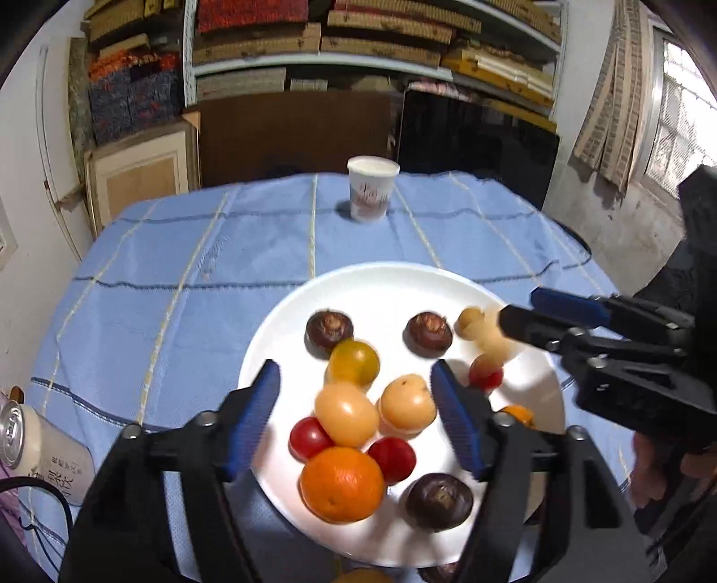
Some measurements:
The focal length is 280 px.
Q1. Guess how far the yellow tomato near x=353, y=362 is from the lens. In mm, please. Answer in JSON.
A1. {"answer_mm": 183}

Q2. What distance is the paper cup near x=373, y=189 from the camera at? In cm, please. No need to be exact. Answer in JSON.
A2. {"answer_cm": 35}

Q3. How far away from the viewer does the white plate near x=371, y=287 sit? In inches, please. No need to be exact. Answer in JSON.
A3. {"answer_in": 10}

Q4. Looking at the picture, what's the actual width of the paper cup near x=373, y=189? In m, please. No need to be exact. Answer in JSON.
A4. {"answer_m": 0.06}

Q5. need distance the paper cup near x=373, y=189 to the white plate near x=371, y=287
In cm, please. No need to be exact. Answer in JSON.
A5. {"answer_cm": 16}

